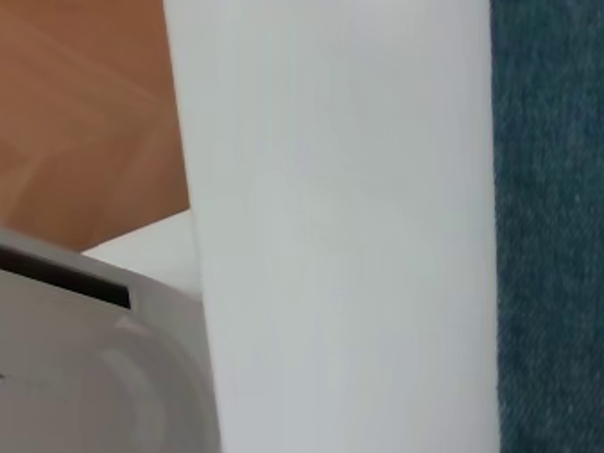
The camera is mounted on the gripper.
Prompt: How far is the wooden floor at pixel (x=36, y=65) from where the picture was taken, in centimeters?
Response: 128.5 cm

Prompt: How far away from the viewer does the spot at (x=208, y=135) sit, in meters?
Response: 0.263 m

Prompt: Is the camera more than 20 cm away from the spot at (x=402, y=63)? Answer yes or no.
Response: yes

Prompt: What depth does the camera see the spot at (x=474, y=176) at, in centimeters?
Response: 24.4 cm

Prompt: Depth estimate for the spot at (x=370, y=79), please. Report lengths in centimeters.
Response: 25.1 cm

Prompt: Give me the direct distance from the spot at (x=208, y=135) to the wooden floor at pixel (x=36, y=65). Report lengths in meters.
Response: 1.077 m

